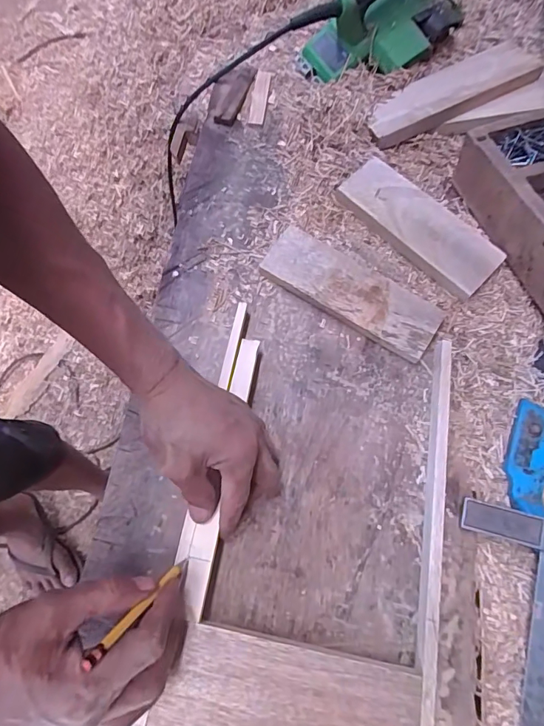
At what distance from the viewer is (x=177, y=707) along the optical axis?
0.337 meters

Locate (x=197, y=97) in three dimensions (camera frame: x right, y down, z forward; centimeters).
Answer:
(-11.3, -40.3, 66.4)

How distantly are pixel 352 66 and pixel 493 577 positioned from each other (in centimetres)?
65.0

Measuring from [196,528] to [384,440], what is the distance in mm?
201

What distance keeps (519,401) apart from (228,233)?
375 millimetres

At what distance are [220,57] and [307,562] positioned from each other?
0.734m

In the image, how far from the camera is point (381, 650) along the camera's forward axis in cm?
37.2

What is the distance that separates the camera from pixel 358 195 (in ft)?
1.725

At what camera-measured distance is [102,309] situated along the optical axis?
1.015ft

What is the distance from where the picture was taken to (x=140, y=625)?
297mm

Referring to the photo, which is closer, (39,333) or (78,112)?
(78,112)

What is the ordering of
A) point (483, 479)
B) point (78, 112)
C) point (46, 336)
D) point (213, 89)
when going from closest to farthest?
1. point (483, 479)
2. point (213, 89)
3. point (78, 112)
4. point (46, 336)

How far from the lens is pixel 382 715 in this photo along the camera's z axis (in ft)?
1.105

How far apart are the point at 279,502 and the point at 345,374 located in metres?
0.149

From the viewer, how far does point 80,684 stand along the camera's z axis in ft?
0.876

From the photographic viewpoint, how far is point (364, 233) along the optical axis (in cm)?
53.5

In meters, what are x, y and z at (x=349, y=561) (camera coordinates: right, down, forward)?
(0.071, 0.181, 0.399)

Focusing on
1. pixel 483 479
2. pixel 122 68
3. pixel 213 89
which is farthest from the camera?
pixel 122 68

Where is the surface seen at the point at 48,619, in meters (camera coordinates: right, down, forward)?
(-0.145, 0.167, 0.284)

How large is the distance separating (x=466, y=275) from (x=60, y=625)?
0.498 meters

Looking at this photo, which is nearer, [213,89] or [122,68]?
[213,89]

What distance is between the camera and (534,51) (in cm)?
63.7
